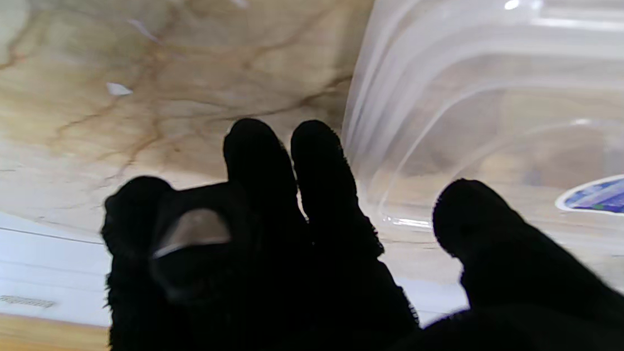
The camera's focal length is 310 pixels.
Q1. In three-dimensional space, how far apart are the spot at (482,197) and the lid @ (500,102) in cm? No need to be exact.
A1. 3 centimetres

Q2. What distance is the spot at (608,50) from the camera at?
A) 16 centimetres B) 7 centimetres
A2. B

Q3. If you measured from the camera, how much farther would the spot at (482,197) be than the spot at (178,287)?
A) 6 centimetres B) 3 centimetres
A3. B

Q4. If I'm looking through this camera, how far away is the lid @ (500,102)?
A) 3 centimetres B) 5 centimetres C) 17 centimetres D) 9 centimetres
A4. D

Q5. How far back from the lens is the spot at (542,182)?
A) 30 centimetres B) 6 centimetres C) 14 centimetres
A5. C

